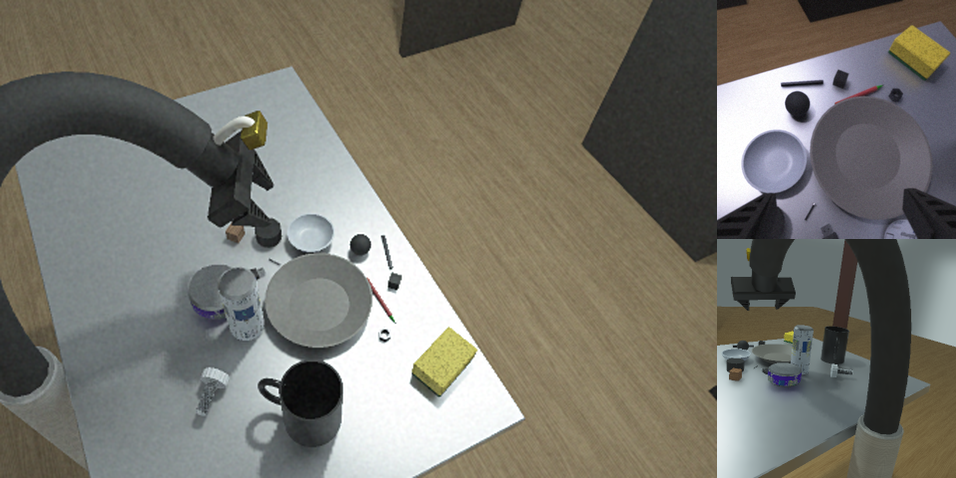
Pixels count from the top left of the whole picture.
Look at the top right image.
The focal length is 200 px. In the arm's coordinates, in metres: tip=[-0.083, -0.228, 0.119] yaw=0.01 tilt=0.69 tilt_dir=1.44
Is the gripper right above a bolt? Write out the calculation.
Bolt: at (810, 210)
Going straight down, the gripper lands at: (819, 206)
Error right in the picture ~ -0.011 m
Error up in the picture ~ -0.005 m
Picture right, in the arm's axes = (cos(yaw), sin(yaw)) = (cos(0.01), sin(0.01)) = (1.000, 0.010)
Picture up, in the arm's axes = (-sin(yaw), cos(yaw)) = (-0.010, 1.000)
Move = error right * picture right + error up * picture up = -0.011 * (1.000, 0.010) + (-0.005) * (-0.010, 1.000) = (-0.011, -0.005) m
New position = tip + move = (-0.083, -0.228) + (-0.011, -0.005) = (-0.094, -0.233) m
Distance to move = sqrt((-0.011)**2 + (-0.005)**2) = 0.012 m
Lined up (within 0.02 m)? 0.012 < 0.02, so yes
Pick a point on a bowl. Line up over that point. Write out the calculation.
Bowl: at (773, 160)
Going straight down, the gripper lands at: (819, 206)
Error right in the picture ~ -0.061 m
Error up in the picture ~ 0.059 m
Picture right, in the arm's axes = (cos(yaw), sin(yaw)) = (cos(0.01), sin(0.01)) = (1.000, 0.010)
Picture up, in the arm's axes = (-sin(yaw), cos(yaw)) = (-0.010, 1.000)
Move = error right * picture right + error up * picture up = -0.061 * (1.000, 0.010) + 0.059 * (-0.010, 1.000) = (-0.062, 0.058) m
New position = tip + move = (-0.083, -0.228) + (-0.062, 0.058) = (-0.145, -0.170) m
Distance to move = sqrt((-0.062)**2 + 0.058**2) = 0.085 m
Already lined up (within 0.02 m)? 0.085 >= 0.02, so no
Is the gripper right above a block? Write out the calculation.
Block: at (840, 78)
Going straight down, the gripper lands at: (819, 206)
Error right in the picture ~ 0.034 m
Error up in the picture ~ 0.186 m
Picture right, in the arm's axes = (cos(yaw), sin(yaw)) = (cos(0.01), sin(0.01)) = (1.000, 0.010)
Picture up, in the arm's axes = (-sin(yaw), cos(yaw)) = (-0.010, 1.000)
Move = error right * picture right + error up * picture up = 0.034 * (1.000, 0.010) + 0.186 * (-0.010, 1.000) = (0.032, 0.186) m
New position = tip + move = (-0.083, -0.228) + (0.032, 0.186) = (-0.051, -0.042) m
Distance to move = sqrt(0.032**2 + 0.186**2) = 0.189 m
Lined up (within 0.02 m)? 0.189 >= 0.02, so no
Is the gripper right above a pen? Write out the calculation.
Pen: at (864, 92)
Going straight down, the gripper lands at: (819, 206)
Error right in the picture ~ 0.074 m
Error up in the picture ~ 0.168 m
Picture right, in the arm's axes = (cos(yaw), sin(yaw)) = (cos(0.01), sin(0.01)) = (1.000, 0.010)
Picture up, in the arm's axes = (-sin(yaw), cos(yaw)) = (-0.010, 1.000)
Move = error right * picture right + error up * picture up = 0.074 * (1.000, 0.010) + 0.168 * (-0.010, 1.000) = (0.072, 0.169) m
New position = tip + move = (-0.083, -0.228) + (0.072, 0.169) = (-0.011, -0.059) m
Distance to move = sqrt(0.072**2 + 0.169**2) = 0.184 m
Lined up (within 0.02 m)? 0.184 >= 0.02, so no
